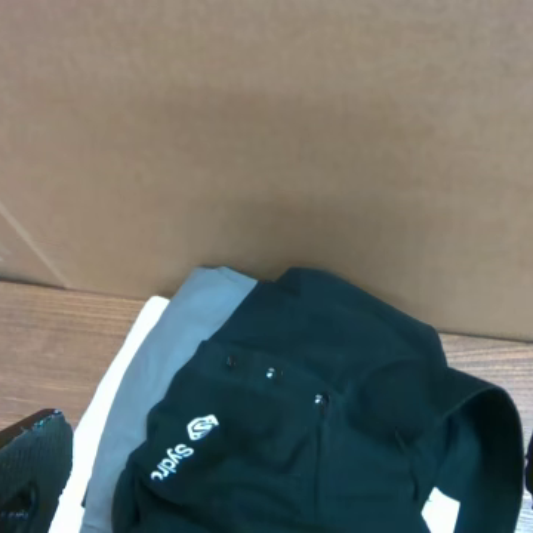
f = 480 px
(1) distance from fingertips to the light-blue cloth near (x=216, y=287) (centimeters)? Return JSON.
Solution: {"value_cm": 35.9}
(2) Euclidean distance, fingertips → the small white logo near (x=203, y=424) (centimeters)? Return JSON.
Solution: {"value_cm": 25.8}
